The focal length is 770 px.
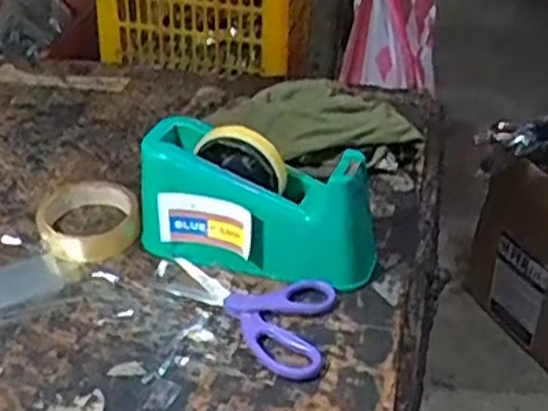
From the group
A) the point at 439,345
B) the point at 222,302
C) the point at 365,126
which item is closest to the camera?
the point at 222,302

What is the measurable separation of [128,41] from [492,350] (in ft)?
3.126

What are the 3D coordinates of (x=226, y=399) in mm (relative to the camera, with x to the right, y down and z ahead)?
(-33, 137, 544)

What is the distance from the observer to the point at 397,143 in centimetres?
72.9

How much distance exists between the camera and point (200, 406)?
0.541m

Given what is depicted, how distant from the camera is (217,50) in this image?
1.008m

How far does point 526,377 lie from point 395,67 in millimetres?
890

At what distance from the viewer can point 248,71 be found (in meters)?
1.016

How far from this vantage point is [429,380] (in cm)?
144.7

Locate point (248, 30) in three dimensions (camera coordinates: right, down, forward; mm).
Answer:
(-32, -222, 978)

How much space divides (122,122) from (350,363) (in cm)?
39.7

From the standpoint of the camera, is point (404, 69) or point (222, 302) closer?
point (222, 302)

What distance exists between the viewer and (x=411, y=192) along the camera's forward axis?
719 mm

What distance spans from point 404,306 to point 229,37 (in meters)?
0.506

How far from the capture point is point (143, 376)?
1.838 feet

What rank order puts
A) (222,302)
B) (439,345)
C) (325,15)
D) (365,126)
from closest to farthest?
1. (222,302)
2. (365,126)
3. (325,15)
4. (439,345)

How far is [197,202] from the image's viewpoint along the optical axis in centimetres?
61.2

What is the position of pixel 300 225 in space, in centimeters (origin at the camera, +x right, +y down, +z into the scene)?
(2.1, 1.5, 60.0)

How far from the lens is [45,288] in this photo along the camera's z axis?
2.081 feet

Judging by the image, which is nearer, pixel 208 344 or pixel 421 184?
pixel 208 344

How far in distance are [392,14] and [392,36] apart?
2.7 cm

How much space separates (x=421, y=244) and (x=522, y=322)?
984mm

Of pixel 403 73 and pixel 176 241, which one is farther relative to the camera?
pixel 403 73
